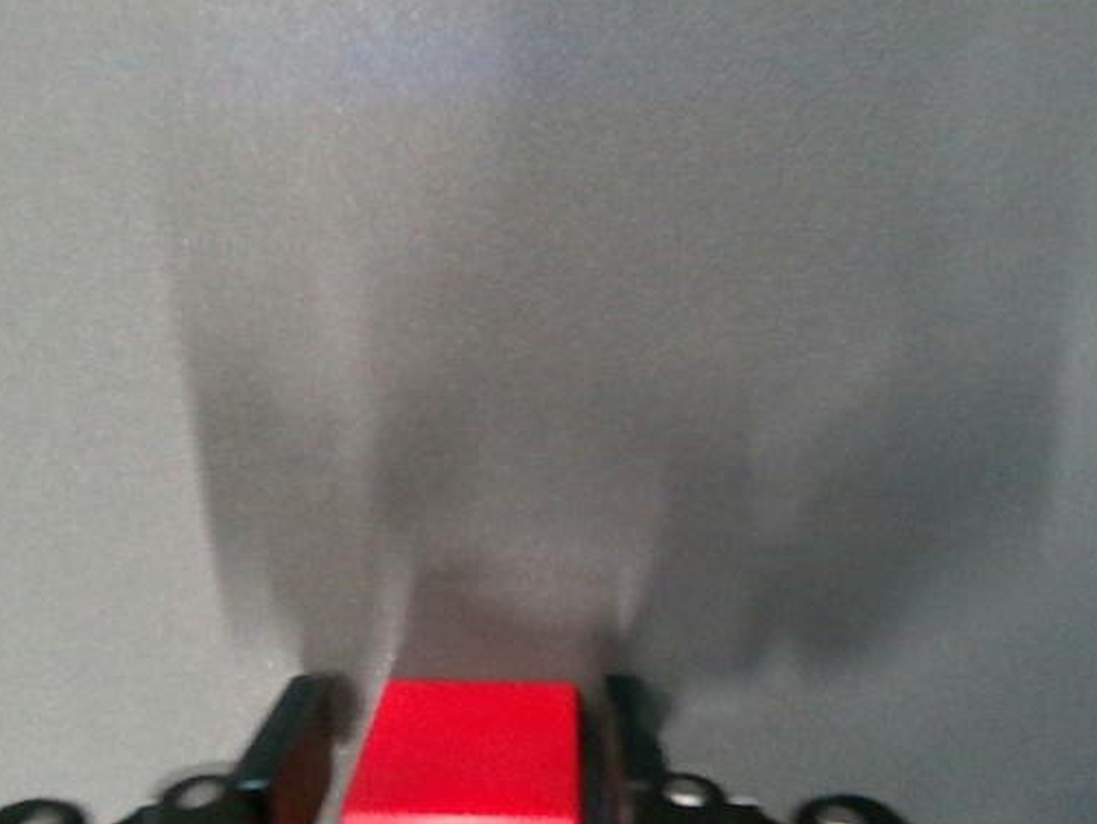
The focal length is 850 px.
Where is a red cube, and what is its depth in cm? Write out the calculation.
Position in the image: (462, 816)
Edges: (341, 817), (580, 817)
Size in the image = 580 - 341 = 239 px
Actual size ≈ 3.4 cm
Depth = focal length × actual size / size in the image = 850 × 3.4 / 239 = 12.1 cm
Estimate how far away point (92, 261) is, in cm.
13.6
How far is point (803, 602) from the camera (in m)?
0.143
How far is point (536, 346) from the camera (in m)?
0.135
